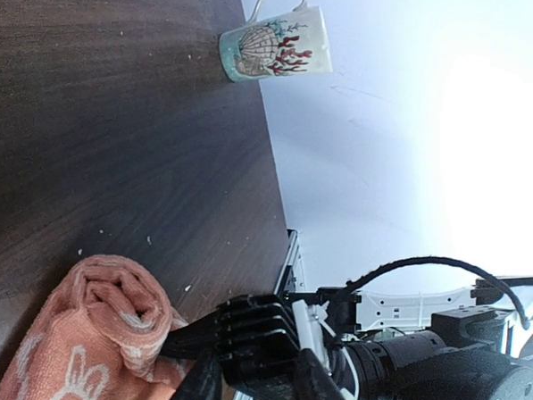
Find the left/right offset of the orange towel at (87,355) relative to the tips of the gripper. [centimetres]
Left 8.9 centimetres.

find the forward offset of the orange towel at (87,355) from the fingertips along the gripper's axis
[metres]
Around 0.020 metres.

